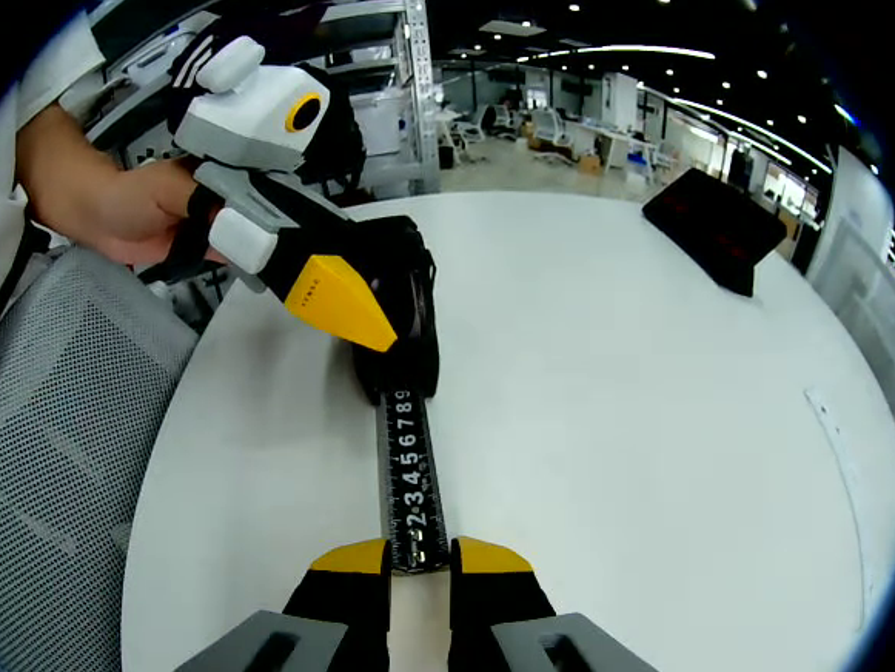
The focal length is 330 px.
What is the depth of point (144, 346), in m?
0.201
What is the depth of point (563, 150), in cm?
312.7
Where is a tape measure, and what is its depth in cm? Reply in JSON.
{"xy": [415, 520], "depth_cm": 11.8}
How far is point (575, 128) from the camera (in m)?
2.882
